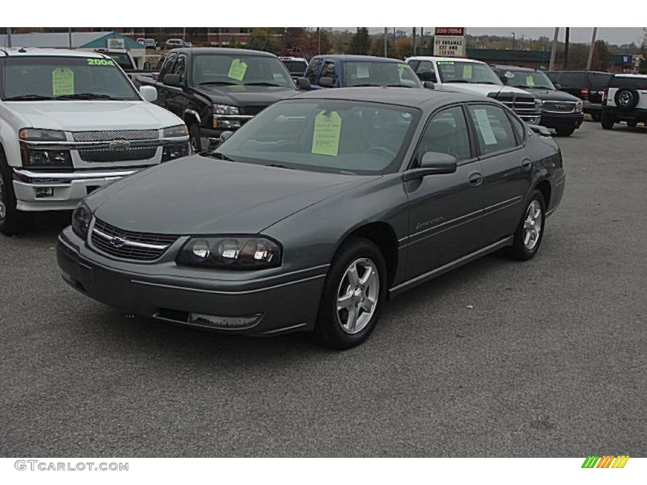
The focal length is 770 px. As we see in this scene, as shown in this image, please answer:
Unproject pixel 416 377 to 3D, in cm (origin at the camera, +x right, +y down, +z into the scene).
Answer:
(52, 75, 426)

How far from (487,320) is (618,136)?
1744 cm

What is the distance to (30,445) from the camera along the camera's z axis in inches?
133

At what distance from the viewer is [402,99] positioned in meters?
5.69

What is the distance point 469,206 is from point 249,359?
2.16m

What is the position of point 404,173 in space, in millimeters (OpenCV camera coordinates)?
(530, -451, 5043)

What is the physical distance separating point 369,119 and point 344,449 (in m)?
2.70

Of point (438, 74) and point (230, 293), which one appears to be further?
point (438, 74)

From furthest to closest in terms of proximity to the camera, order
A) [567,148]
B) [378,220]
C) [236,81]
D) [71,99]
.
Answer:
[567,148] > [236,81] > [71,99] > [378,220]

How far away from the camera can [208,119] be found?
1058 centimetres

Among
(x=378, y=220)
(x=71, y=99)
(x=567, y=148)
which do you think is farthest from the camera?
(x=567, y=148)

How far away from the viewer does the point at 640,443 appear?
11.8 feet

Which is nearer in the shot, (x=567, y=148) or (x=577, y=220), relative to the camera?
(x=577, y=220)

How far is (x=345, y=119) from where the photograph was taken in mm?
5484

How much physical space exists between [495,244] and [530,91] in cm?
1485

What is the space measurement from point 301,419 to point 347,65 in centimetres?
1091

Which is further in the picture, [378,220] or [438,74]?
[438,74]

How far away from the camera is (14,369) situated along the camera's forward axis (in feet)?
13.8

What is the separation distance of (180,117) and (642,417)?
28.7 feet

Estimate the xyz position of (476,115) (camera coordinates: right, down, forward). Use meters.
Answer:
(1.22, -1.02, 6.12)

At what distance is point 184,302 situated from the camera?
4051mm

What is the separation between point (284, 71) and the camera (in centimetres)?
1224

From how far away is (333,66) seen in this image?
14.0m
